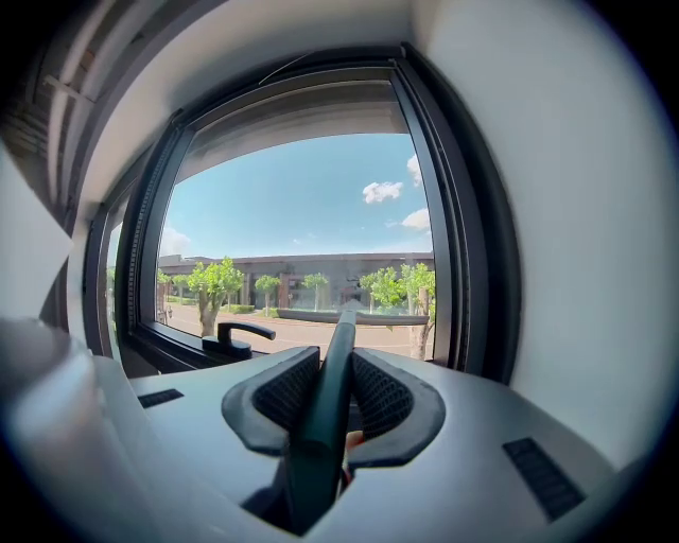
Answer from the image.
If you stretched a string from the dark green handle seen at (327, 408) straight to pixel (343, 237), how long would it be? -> The segment joining the dark green handle seen at (327, 408) and pixel (343, 237) has a length of 265 mm.
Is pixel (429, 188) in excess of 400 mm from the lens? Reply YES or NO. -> NO
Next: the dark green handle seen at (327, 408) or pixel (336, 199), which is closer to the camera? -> Of the dark green handle seen at (327, 408) and pixel (336, 199), the lower depth value goes to the dark green handle seen at (327, 408).
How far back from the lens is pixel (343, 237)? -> Seen from the camera, pixel (343, 237) lies at a depth of 297 mm.
